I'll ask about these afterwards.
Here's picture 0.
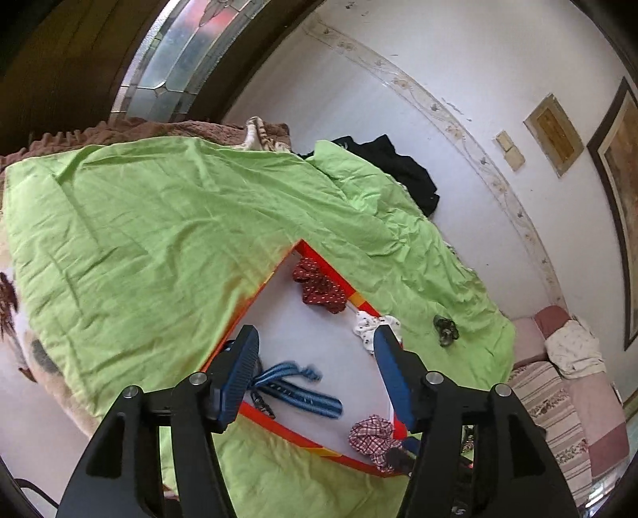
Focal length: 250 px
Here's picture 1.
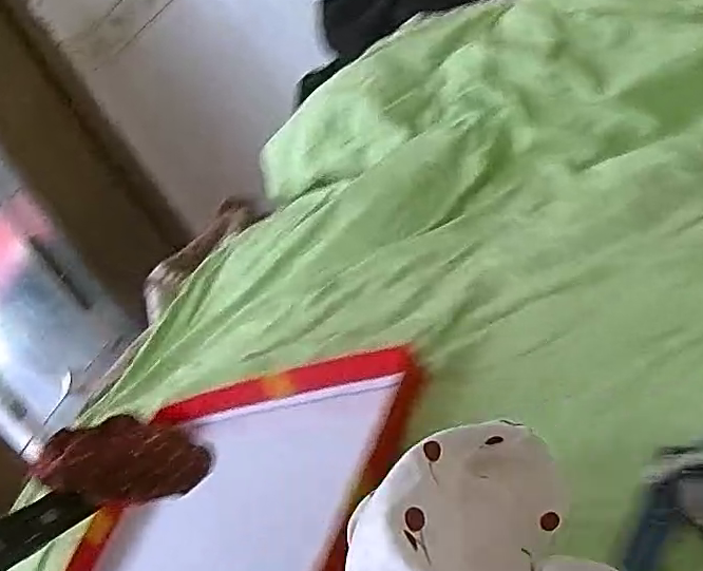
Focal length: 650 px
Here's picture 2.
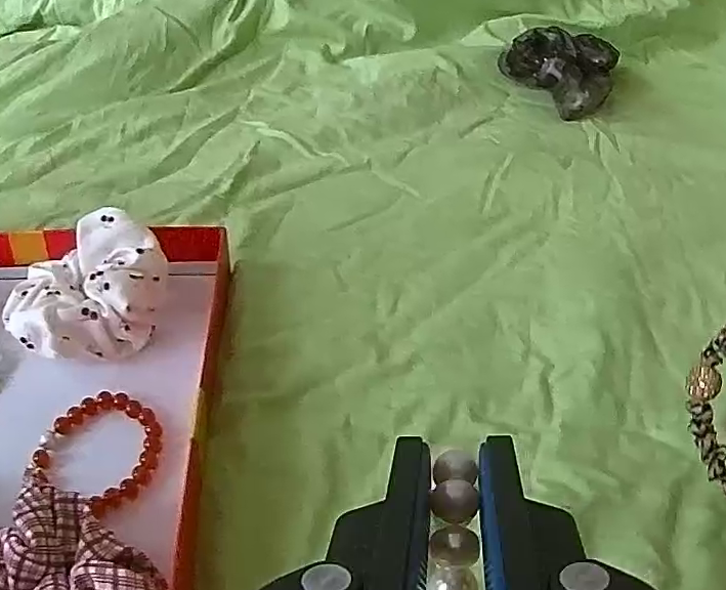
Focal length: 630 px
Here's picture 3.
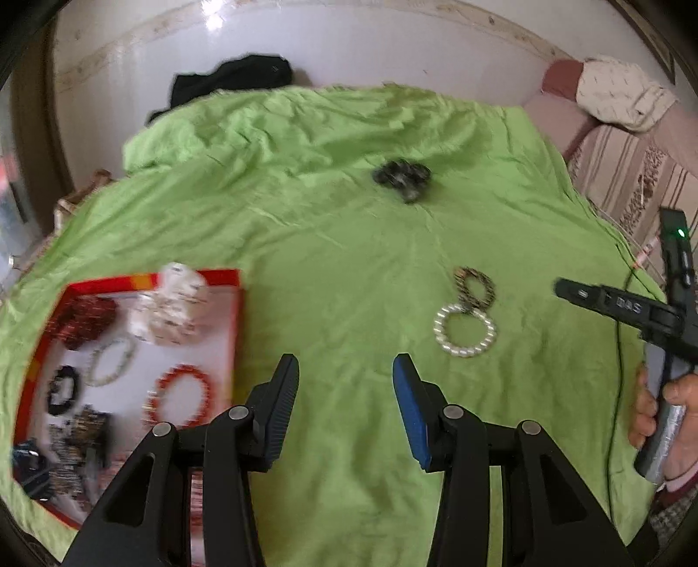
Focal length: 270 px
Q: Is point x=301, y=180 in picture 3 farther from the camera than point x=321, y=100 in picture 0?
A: no
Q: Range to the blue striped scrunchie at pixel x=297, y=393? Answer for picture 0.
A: 0.193 metres
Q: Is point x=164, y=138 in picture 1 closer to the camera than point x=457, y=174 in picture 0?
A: no
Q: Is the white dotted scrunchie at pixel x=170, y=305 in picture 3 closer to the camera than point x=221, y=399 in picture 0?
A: no
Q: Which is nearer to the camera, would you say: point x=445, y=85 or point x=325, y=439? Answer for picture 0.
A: point x=325, y=439
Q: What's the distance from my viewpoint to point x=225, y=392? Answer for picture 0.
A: 0.069 metres
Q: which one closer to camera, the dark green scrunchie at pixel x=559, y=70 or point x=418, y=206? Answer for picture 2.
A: point x=418, y=206
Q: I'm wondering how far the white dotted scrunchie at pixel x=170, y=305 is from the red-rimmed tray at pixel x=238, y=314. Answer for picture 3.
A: 0.063 metres
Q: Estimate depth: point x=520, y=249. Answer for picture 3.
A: 0.360 metres
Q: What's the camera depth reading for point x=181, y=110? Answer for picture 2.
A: 0.505 metres
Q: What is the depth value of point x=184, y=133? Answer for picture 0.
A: 0.425 metres
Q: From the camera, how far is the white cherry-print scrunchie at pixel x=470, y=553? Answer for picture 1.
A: 0.109 metres
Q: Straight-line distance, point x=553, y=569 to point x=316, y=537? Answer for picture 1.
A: 0.264 metres
